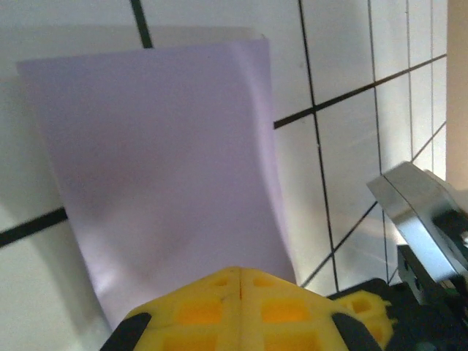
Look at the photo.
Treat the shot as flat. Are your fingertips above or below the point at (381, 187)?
below

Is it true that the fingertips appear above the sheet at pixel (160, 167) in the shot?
no

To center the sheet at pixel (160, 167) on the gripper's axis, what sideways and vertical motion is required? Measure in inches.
1.1 inches left and 1.2 inches up

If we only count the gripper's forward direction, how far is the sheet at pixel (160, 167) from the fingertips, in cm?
roughly 2.4 centimetres

